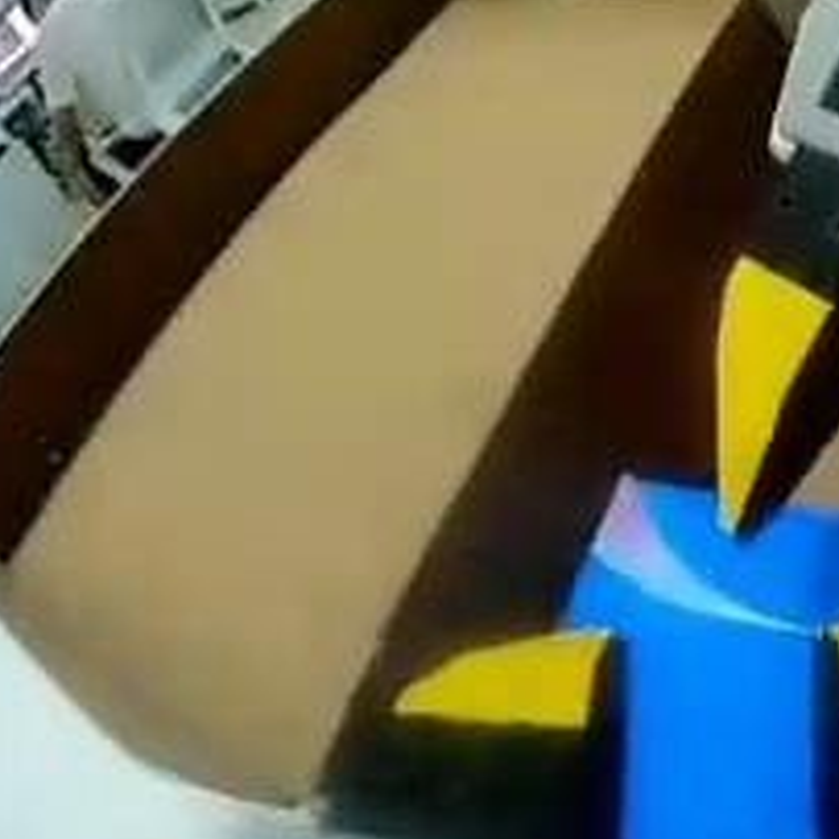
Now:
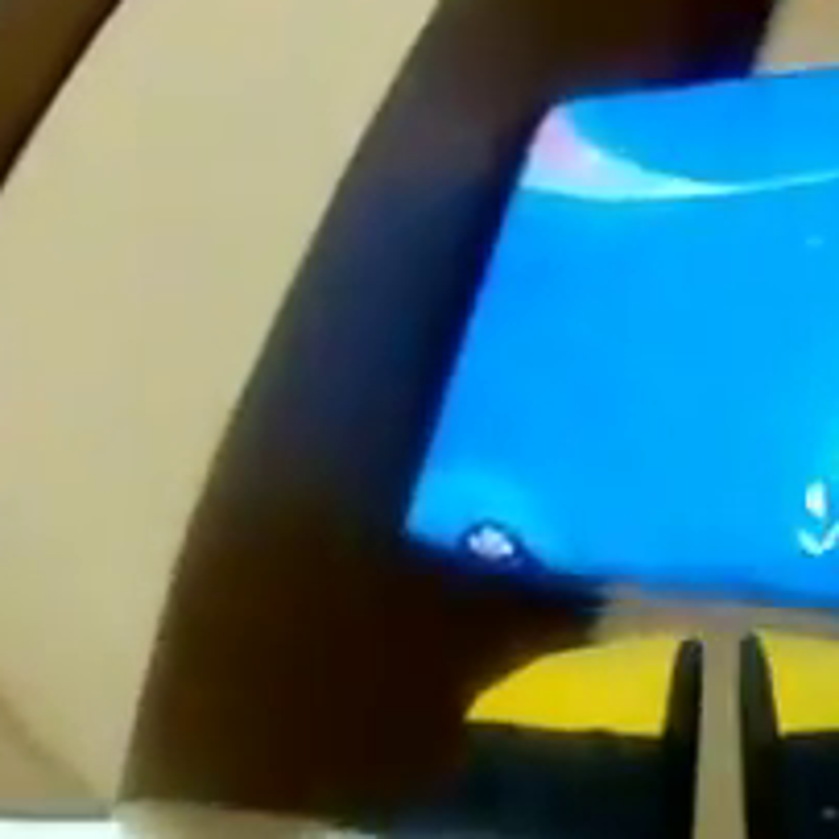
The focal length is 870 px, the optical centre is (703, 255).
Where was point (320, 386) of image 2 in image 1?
[500, 519]
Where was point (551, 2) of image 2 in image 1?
[682, 234]
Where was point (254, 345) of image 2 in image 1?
[454, 482]
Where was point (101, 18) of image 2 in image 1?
[267, 181]
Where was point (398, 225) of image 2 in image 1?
[565, 403]
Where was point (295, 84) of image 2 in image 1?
[478, 279]
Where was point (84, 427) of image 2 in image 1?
[280, 530]
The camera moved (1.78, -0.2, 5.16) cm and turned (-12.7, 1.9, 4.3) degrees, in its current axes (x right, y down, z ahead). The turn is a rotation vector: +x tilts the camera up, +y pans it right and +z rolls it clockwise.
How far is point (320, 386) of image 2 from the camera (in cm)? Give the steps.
Match in image 1: (500, 519)
Lens distortion: too large to triangulate
Depth by eye ≈ 13.9 cm
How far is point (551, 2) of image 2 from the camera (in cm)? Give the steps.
Match in image 1: (682, 234)
Lens distortion: too large to triangulate
Depth by eye ≈ 19.0 cm
